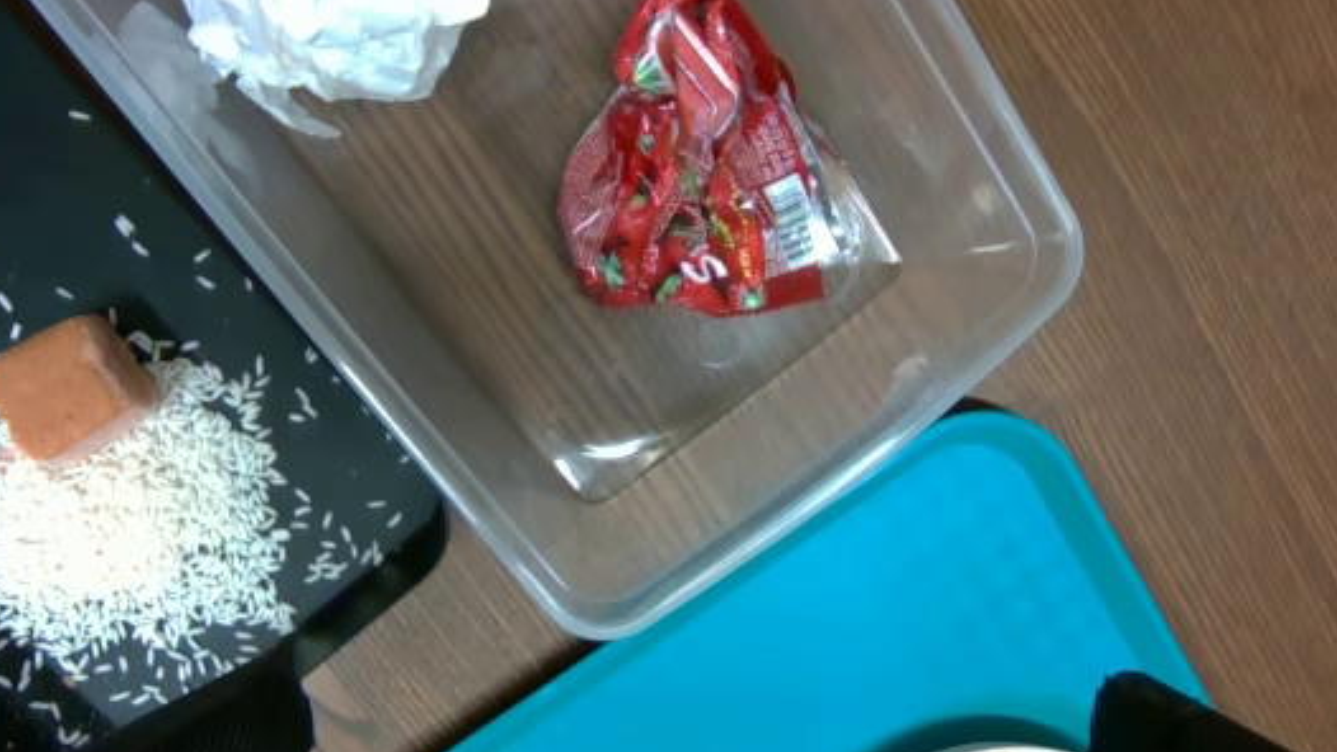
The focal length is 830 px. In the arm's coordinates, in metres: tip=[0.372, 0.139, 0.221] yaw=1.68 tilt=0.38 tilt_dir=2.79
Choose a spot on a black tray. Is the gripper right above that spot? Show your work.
Black tray: at (19, 179)
Spot straight below the gripper: (594, 431)
Error right in the image ≈ -0.192 m
Error up in the image ≈ 0.087 m
Image right, in the arm's axes = (cos(yaw), sin(yaw)) = (cos(1.68), sin(1.68)) = (-0.109, 0.994)
Image up, in the arm's axes = (-sin(yaw), cos(yaw)) = (-0.994, -0.109)
Move = error right * image right + error up * image up = -0.192 * (-0.109, 0.994) + 0.087 * (-0.994, -0.109) = (-0.066, -0.200) m
Goal = tip + move = (0.372, 0.139) + (-0.066, -0.200) = (0.306, -0.061) m
Distance to move = sqrt((-0.066)^2 + (-0.200)^2) = 0.211 m
Lined up (within 0.02 m)? 0.211 >= 0.02, so no
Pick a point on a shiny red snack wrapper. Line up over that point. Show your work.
Shiny red snack wrapper: at (695, 209)
Spot straight below the gripper: (594, 431)
Error right in the image ≈ 0.033 m
Error up in the image ≈ 0.082 m
Image right, in the arm's axes = (cos(yaw), sin(yaw)) = (cos(1.68), sin(1.68)) = (-0.109, 0.994)
Image up, in the arm's axes = (-sin(yaw), cos(yaw)) = (-0.994, -0.109)
Move = error right * image right + error up * image up = 0.033 * (-0.109, 0.994) + 0.082 * (-0.994, -0.109) = (-0.085, 0.024) m
Goal = tip + move = (0.372, 0.139) + (-0.085, 0.024) = (0.287, 0.163) m
Distance to move = sqrt((-0.085)^2 + 0.024^2) = 0.088 m
Lined up to begin with (within 0.02 m)? 0.088 >= 0.02, so no
